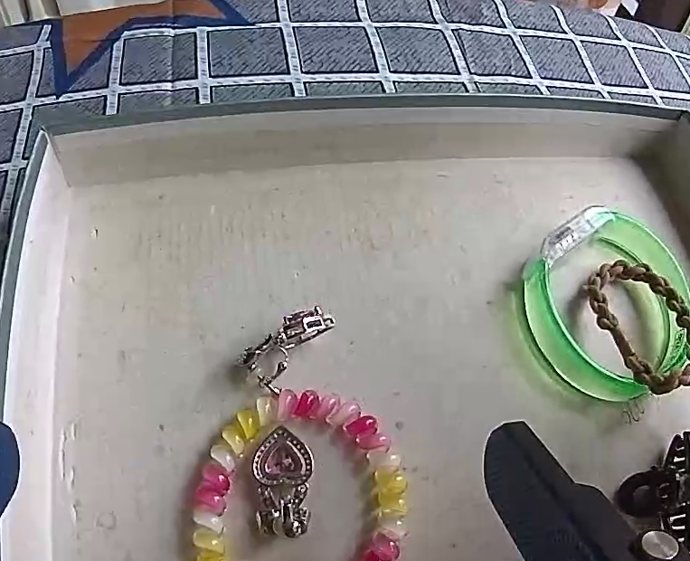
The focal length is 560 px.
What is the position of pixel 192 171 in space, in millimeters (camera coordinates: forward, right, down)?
(208, -59, -43)

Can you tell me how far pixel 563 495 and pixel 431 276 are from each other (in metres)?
0.123

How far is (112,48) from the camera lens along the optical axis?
242 mm

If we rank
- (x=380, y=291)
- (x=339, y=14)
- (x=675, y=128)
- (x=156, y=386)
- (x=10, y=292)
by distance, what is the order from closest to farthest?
1. (x=10, y=292)
2. (x=156, y=386)
3. (x=380, y=291)
4. (x=675, y=128)
5. (x=339, y=14)

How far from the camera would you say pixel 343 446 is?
0.167m

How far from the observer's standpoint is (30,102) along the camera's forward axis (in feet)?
0.735

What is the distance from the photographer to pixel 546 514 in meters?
0.085

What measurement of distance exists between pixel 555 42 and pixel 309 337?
23.1 centimetres

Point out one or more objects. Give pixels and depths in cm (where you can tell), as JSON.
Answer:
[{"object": "silver heart-faced watch", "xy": [282, 464], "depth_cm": 15.9}, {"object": "pink-yellow-white beaded bracelet", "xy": [297, 505]}, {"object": "shallow white tray", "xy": [49, 460], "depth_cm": 15.2}]

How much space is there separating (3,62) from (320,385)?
0.227 metres

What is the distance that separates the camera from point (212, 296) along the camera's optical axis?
18.8cm

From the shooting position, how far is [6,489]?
0.289 ft

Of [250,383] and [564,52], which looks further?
[564,52]

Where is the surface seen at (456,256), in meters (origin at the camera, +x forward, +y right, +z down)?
(0.207, 0.042, -0.009)

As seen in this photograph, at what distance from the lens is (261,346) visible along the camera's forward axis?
0.557 ft

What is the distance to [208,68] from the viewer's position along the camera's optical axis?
0.242 meters

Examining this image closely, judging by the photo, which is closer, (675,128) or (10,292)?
(10,292)

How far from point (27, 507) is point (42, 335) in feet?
0.192
